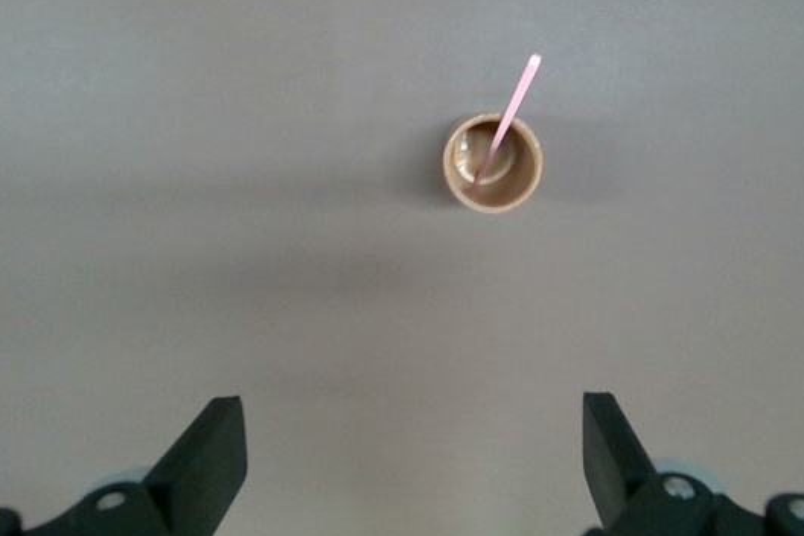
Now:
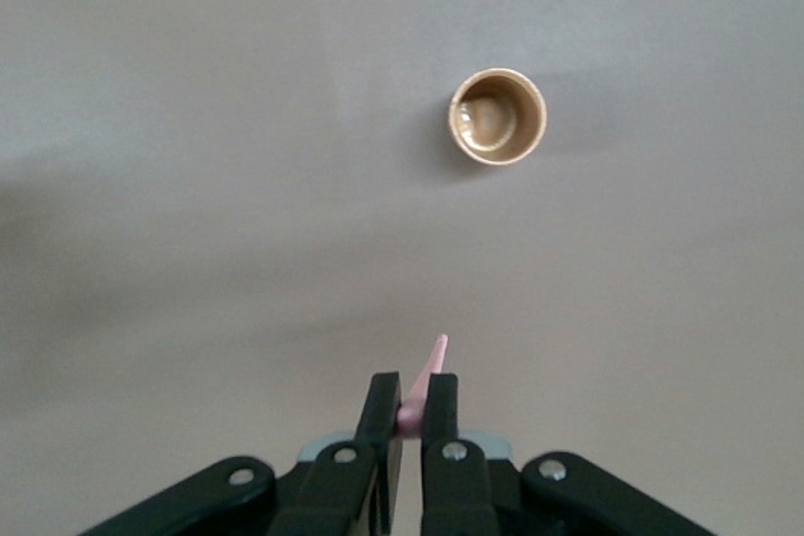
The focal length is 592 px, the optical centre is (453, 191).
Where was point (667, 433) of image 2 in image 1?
hidden
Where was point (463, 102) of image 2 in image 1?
[464, 133]
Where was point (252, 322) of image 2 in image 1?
[212, 306]
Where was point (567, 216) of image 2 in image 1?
[546, 263]
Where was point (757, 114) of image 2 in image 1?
[756, 199]
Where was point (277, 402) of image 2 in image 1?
[224, 389]
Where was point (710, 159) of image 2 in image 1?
[699, 233]
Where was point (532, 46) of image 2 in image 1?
[544, 87]
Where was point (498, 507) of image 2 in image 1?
on the gripper
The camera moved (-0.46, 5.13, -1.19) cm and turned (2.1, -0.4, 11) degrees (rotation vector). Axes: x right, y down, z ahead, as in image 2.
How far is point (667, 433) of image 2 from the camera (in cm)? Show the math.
Match in image 1: hidden, so can't triangulate
Depth by eye: about 66.4 cm
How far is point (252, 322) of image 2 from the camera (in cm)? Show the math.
Match in image 1: (212, 306)
Lens distortion: small
Corrected for the turn = (212, 306) rotated by (-2.1, 0.4, -11) degrees = (243, 372)
Shift in y = 372 - 322 = 50 px
Pixels from centre = 372 - 191 = 181 px
Depth = (focal length * move down - pixels from centre * move ahead) / shift = (592 * 5.13 - 181 * (-1.19)) / 50 = (3036.96 - (-215.39)) / 50 = 3252.35 / 50 = 65.0 cm
